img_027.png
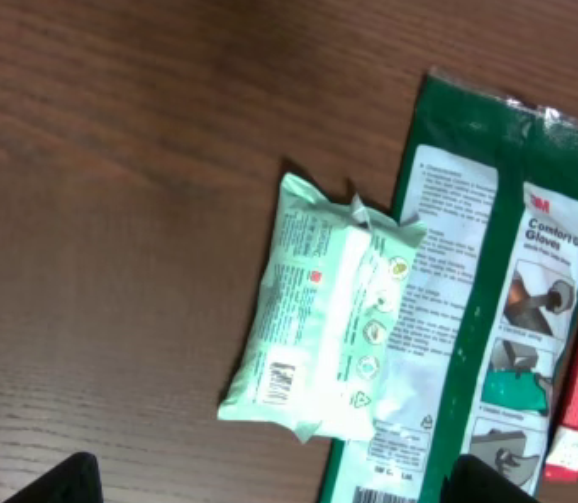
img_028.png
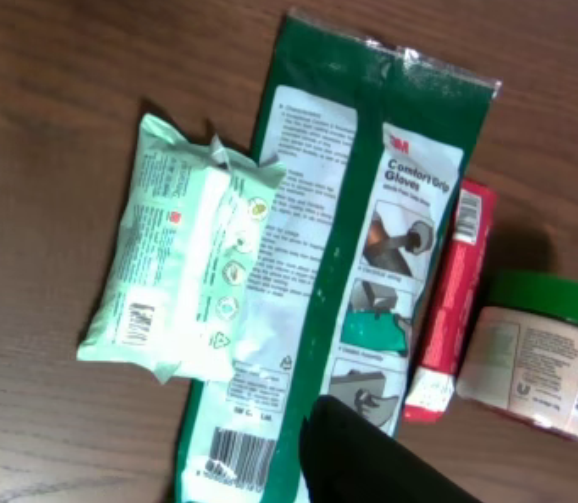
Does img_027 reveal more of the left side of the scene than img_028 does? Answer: yes
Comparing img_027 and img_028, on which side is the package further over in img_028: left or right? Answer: left
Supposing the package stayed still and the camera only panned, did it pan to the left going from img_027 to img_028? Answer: no
